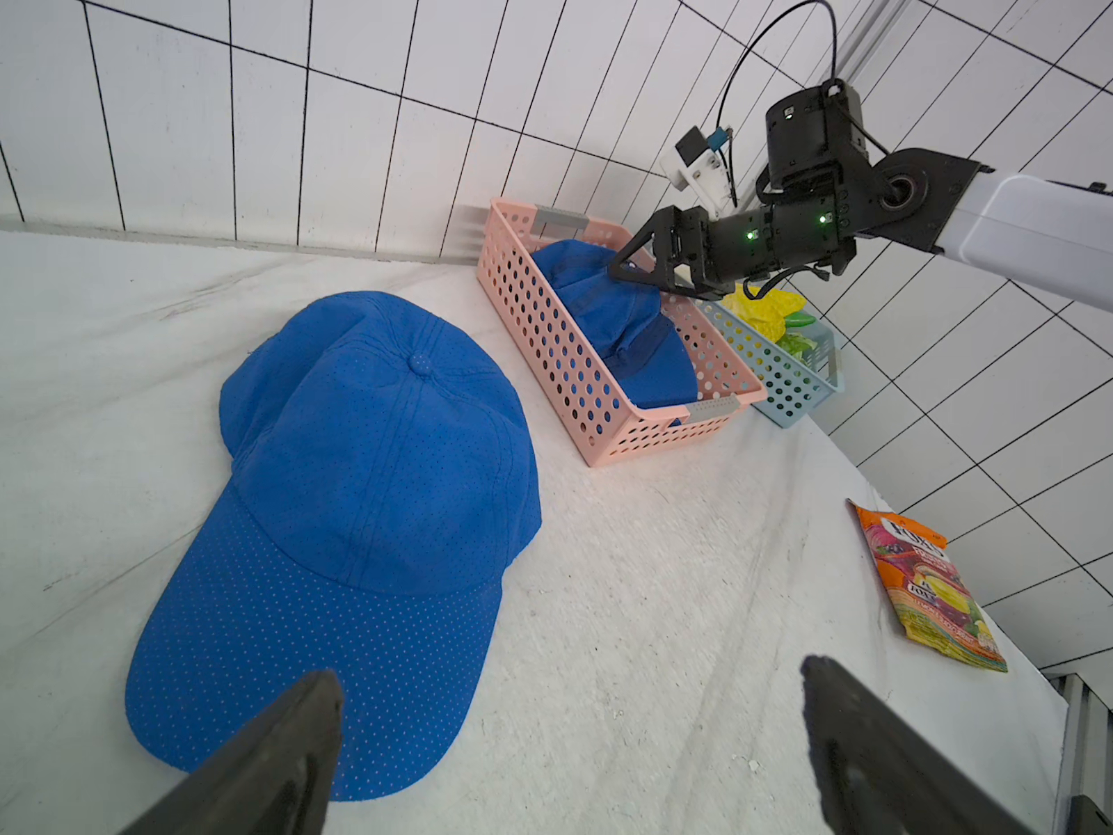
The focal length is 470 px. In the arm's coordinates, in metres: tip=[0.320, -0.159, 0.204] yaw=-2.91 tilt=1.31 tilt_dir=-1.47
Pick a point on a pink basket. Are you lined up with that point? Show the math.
Pink basket: pixel (616, 430)
Where the gripper would land if lowered straight down: (375, 833)
Gap right in the picture ≈ 0.121 m
Gap up in the picture ≈ 0.239 m
Picture right, in the arm's axes = (cos(yaw), sin(yaw)) = (cos(-2.91), sin(-2.91)) = (-0.973, -0.230)
Picture up, in the arm's axes = (-sin(yaw), cos(yaw)) = (0.230, -0.973)
Move = gap right * picture right + gap up * picture up = 0.121 * (-0.973, -0.230) + 0.239 * (0.230, -0.973) = (-0.063, -0.260) m
Goal = tip + move = (0.320, -0.159) + (-0.063, -0.260) = (0.257, -0.419) m
Distance to move = sqrt((-0.063)^2 + (-0.260)^2) = 0.268 m
Lined up (within 0.02 m)? 0.268 >= 0.02, so no
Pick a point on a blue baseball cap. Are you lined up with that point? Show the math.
Blue baseball cap: pixel (375, 517)
Where the gripper would land if lowered straight down: (375, 833)
Gap right in the picture ≈ -0.040 m
Gap up in the picture ≈ 0.101 m
Picture right, in the arm's axes = (cos(yaw), sin(yaw)) = (cos(-2.91), sin(-2.91)) = (-0.973, -0.230)
Picture up, in the arm's axes = (-sin(yaw), cos(yaw)) = (0.230, -0.973)
Move = gap right * picture right + gap up * picture up = -0.040 * (-0.973, -0.230) + 0.101 * (0.230, -0.973) = (0.062, -0.089) m
Goal = tip + move = (0.320, -0.159) + (0.062, -0.089) = (0.382, -0.248) m
Distance to move = sqrt(0.062^2 + (-0.089)^2) = 0.108 m
Lined up (within 0.02 m)? 0.108 >= 0.02, so no
